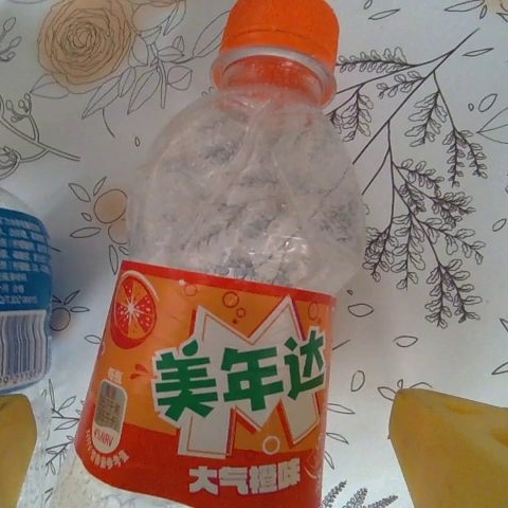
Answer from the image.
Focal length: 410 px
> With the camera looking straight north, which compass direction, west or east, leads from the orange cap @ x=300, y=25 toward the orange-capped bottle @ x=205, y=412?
west
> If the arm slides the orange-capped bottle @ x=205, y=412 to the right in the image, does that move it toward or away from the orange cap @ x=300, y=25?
toward
